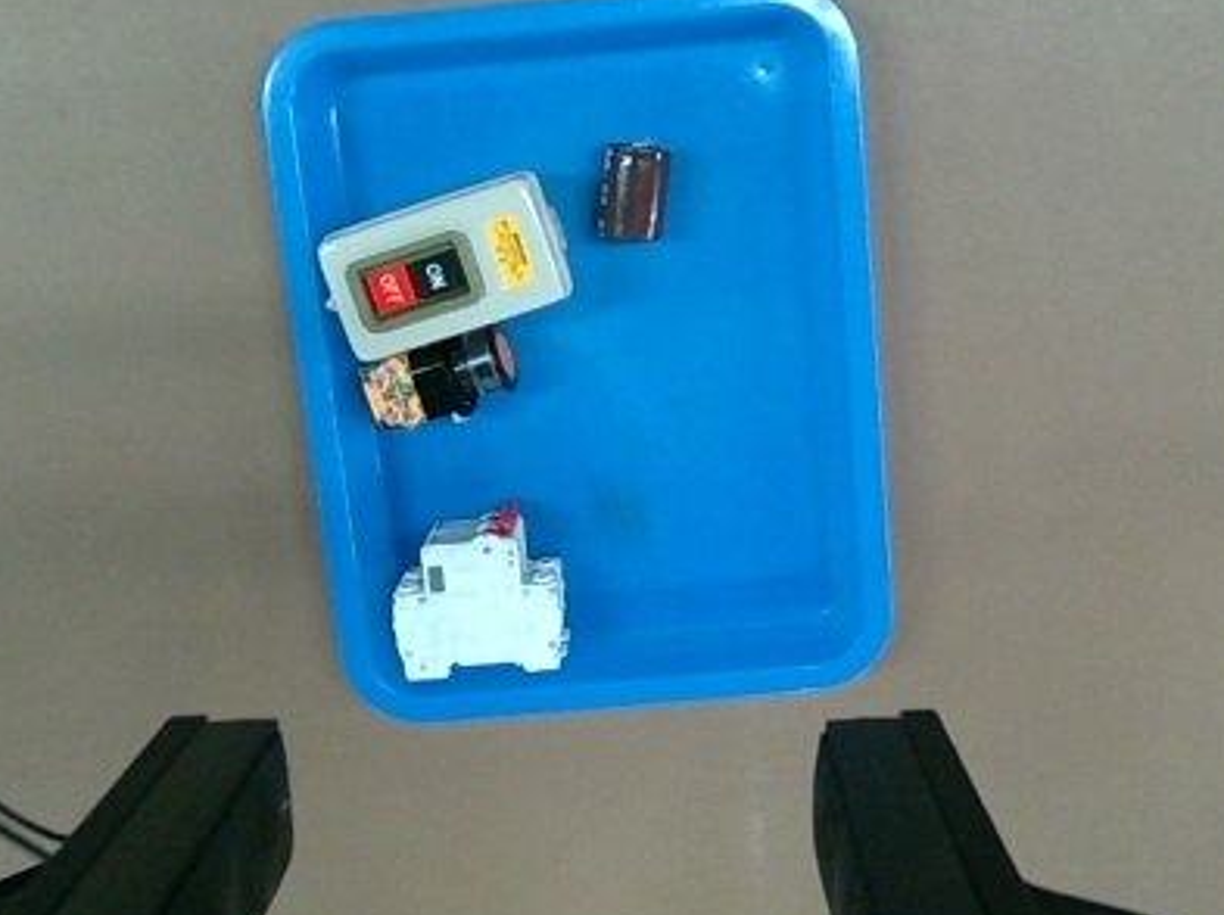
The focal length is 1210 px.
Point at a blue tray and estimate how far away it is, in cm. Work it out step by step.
Location: (839, 347)
Edge pixels: (553, 1), (620, 708)
Size in the image = √((620 − 553)² + (708 − 1)²) = 710 px
Physical size ≈ 33.2 cm
Distance from the camera = focal length × physical size / size in the image = 1210 × 33.2 / 710 = 56.6 cm
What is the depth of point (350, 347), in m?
0.560
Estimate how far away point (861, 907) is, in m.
0.141
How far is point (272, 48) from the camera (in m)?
0.555
